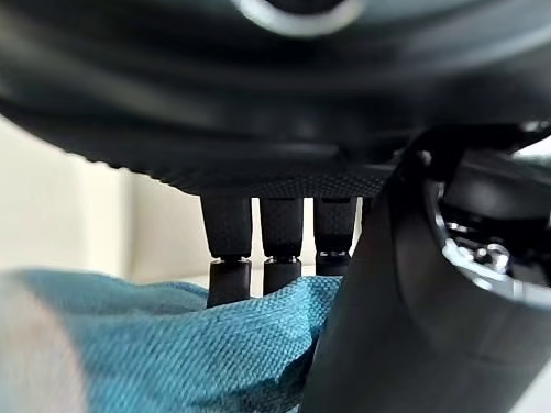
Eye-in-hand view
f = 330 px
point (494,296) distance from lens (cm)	4.7
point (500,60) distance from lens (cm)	4.6
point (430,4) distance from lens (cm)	4.3
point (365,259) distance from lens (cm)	6.6
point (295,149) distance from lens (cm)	6.4
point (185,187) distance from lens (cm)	9.1
